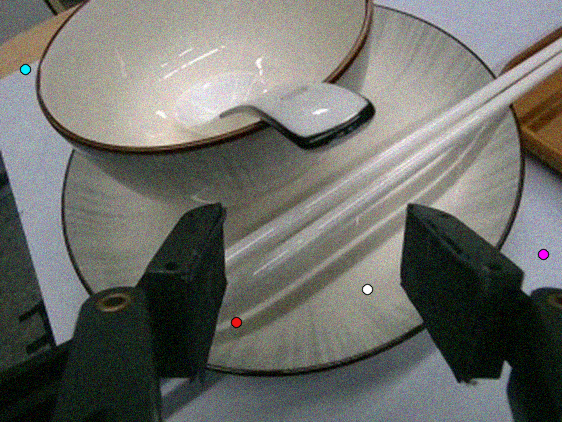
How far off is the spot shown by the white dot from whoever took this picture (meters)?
0.14 m
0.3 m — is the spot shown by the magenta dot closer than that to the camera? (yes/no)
yes
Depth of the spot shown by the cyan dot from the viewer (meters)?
0.26 m
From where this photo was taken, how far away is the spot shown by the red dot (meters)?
0.14 m
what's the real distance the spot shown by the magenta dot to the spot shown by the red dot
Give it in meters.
0.12 m
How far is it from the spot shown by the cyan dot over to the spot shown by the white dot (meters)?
0.27 m
